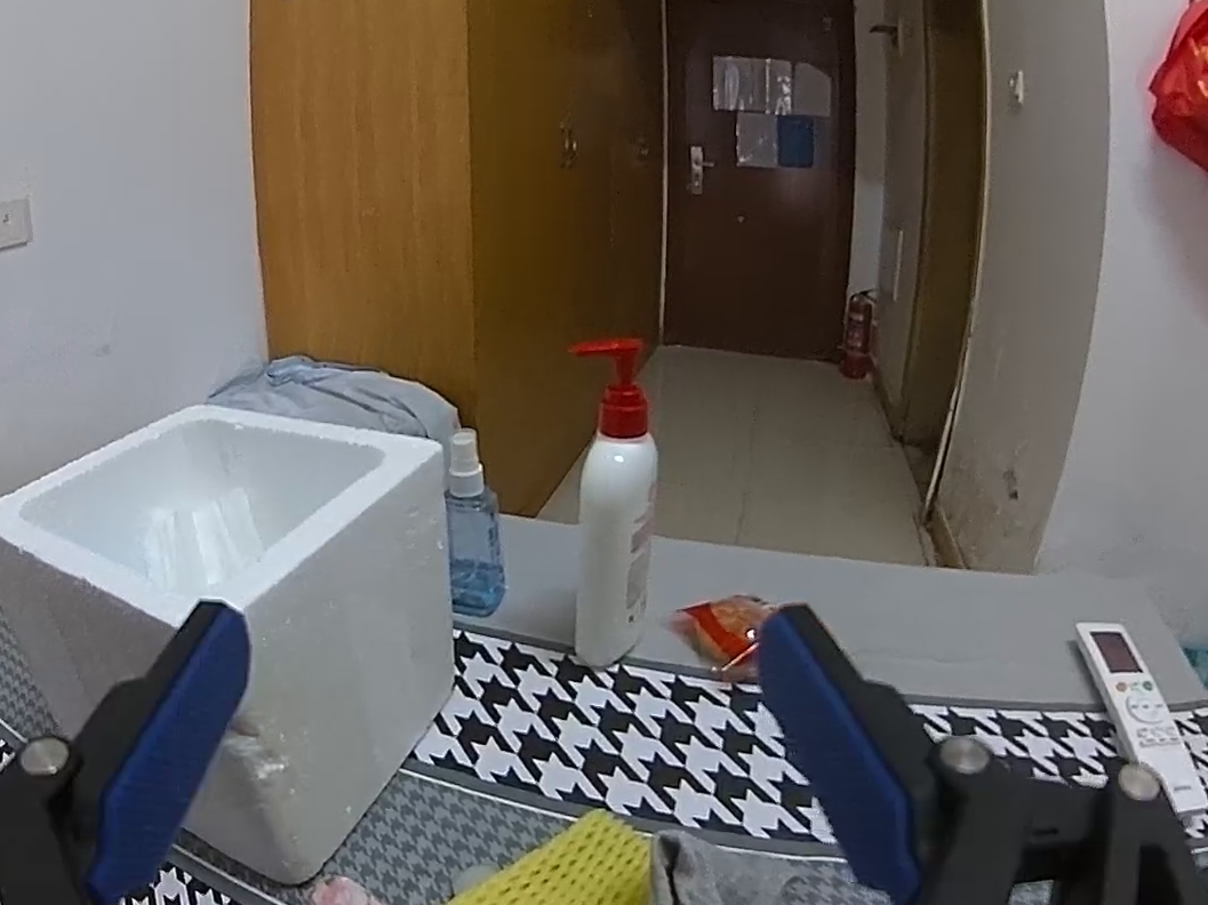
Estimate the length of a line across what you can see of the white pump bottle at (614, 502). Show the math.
Physical size ≈ 4.4 cm
Opposite edges: (578, 503), (655, 502)
Apparent size = √((655 - 578)² + (503 - 502)²) = 77 px
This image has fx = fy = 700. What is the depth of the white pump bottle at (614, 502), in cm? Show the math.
Distance = focal length · physical size / apparent size = 700 · 4.4 / 77 = 40.0 cm
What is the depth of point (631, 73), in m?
2.70
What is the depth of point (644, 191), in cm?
314.9
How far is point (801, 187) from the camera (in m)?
3.31
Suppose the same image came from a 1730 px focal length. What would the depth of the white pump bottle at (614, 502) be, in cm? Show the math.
Distance = focal length · physical size / apparent size = 1730 · 4.4 / 77 = 98.9 cm
